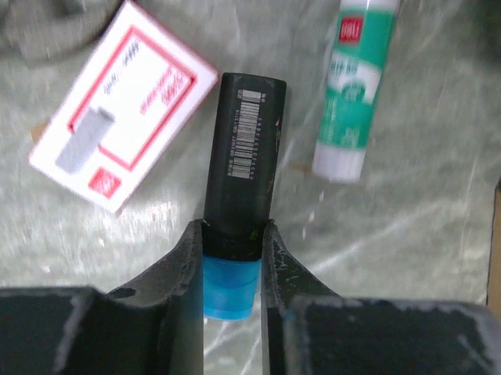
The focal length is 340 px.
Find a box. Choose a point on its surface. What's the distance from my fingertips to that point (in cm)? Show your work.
Where the fingertips would meet: pixel (238, 229), depth ≈ 14.9 cm
Box: pixel (144, 83), depth ≈ 11.6 cm
Forward = object depth - fingertip depth = 11.6 - 14.9 = -3.3 cm
Right of the fingertips ≈ -3.1 cm
Down from the fingertips ≈ -5.4 cm
Total distance = √(forward² + right² + down²) = √((-3.3)² + (-3.1)² + (-5.4)²) = 7.0 cm
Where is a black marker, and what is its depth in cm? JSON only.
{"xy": [252, 95], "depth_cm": 12.2}
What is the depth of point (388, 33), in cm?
11.5
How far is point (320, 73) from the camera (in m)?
0.133
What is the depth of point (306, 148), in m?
0.143
